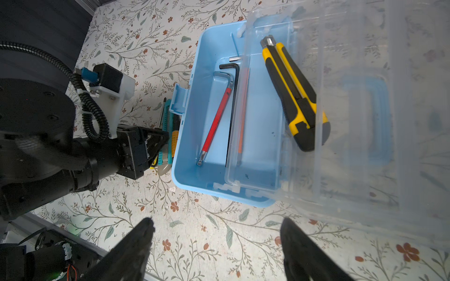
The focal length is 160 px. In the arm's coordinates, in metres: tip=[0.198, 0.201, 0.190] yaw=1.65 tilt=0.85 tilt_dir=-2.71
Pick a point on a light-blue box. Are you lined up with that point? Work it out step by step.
Light-blue box: pixel (185, 156)
Where the gripper would land if lowered straight down: (256, 204)
Gap right in the picture ≈ -0.105 m
Gap up in the picture ≈ 0.073 m
Picture right, in the arm's axes = (cos(yaw), sin(yaw)) = (cos(1.65), sin(1.65)) = (-0.079, 0.997)
Picture up, in the arm's axes = (-sin(yaw), cos(yaw)) = (-0.997, -0.079)
Move = gap right × picture right + gap up × picture up = -0.105 × (-0.079, 0.997) + 0.073 × (-0.997, -0.079) = (-0.064, -0.110) m
Goal = tip + move = (0.198, 0.201) + (-0.064, -0.110) = (0.134, 0.091) m
Distance to move = √((-0.064)² + (-0.110)²) = 0.127 m
Lined up (within 0.02 m)? 0.127 ≥ 0.02, so no
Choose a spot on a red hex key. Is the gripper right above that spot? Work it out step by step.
Red hex key: pixel (217, 121)
Where the gripper would land if lowered straight down: (256, 204)
Gap right in the picture ≈ -0.062 m
Gap up in the picture ≈ 0.139 m
Picture right, in the arm's axes = (cos(yaw), sin(yaw)) = (cos(1.65), sin(1.65)) = (-0.079, 0.997)
Picture up, in the arm's axes = (-sin(yaw), cos(yaw)) = (-0.997, -0.079)
Move = gap right × picture right + gap up × picture up = -0.062 × (-0.079, 0.997) + 0.139 × (-0.997, -0.079) = (-0.134, -0.073) m
Goal = tip + move = (0.198, 0.201) + (-0.134, -0.073) = (0.064, 0.128) m
Distance to move = √((-0.134)² + (-0.073)²) = 0.153 m
Lined up (within 0.02 m)? 0.153 ≥ 0.02, so no
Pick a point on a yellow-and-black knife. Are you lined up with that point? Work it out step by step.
Yellow-and-black knife: pixel (292, 92)
Where the gripper would land if lowered straight down: (256, 204)
Gap right in the picture ≈ 0.064 m
Gap up in the picture ≈ 0.124 m
Picture right, in the arm's axes = (cos(yaw), sin(yaw)) = (cos(1.65), sin(1.65)) = (-0.079, 0.997)
Picture up, in the arm's axes = (-sin(yaw), cos(yaw)) = (-0.997, -0.079)
Move = gap right × picture right + gap up × picture up = 0.064 × (-0.079, 0.997) + 0.124 × (-0.997, -0.079) = (-0.129, 0.054) m
Goal = tip + move = (0.198, 0.201) + (-0.129, 0.054) = (0.069, 0.255) m
Distance to move = √((-0.129)² + 0.054²) = 0.140 m
Lined up (within 0.02 m)? 0.140 ≥ 0.02, so no
